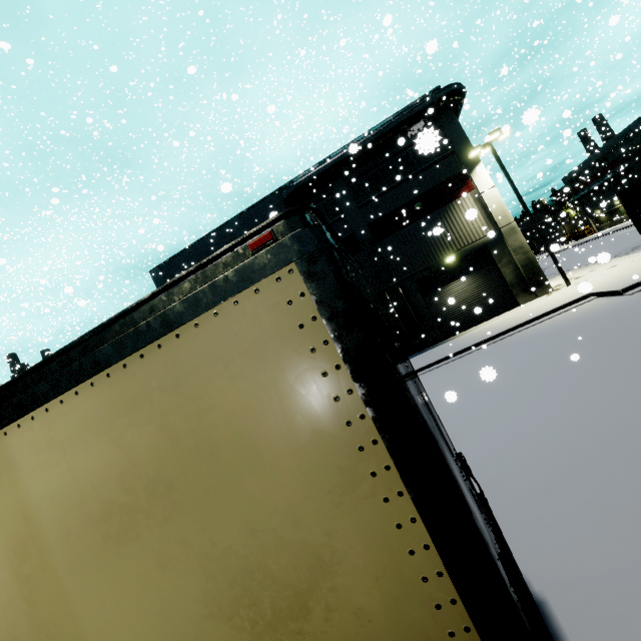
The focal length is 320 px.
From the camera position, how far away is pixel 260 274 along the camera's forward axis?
1.48 metres

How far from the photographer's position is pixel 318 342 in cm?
144

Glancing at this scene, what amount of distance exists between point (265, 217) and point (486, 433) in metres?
21.0

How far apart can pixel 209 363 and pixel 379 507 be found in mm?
1015

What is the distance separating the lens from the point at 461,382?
11.9m

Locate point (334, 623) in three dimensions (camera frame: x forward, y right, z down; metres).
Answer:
(1.46, 0.06, 1.38)

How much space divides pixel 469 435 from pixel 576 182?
212ft

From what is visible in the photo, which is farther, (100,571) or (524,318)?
(524,318)

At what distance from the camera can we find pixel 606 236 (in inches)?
1613

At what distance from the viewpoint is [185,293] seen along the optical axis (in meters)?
1.63

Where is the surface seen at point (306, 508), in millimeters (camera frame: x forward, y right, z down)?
(1475, -62, 864)

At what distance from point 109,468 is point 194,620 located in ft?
2.92

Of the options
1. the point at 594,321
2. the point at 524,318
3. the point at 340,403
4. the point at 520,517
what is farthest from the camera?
the point at 524,318

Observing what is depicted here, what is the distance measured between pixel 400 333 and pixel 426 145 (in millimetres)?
20594

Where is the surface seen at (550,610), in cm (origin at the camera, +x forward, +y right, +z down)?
(326, 234, 295)

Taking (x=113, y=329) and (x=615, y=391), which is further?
(x=615, y=391)

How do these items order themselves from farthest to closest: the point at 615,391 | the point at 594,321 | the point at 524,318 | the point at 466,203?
1. the point at 466,203
2. the point at 524,318
3. the point at 594,321
4. the point at 615,391

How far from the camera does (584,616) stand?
3061 millimetres

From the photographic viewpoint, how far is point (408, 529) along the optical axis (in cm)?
137

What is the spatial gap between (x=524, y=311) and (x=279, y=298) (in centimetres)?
1968

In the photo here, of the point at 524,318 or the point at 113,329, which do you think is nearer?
the point at 113,329

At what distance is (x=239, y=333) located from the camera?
153 centimetres

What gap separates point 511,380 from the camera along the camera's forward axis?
9.71m
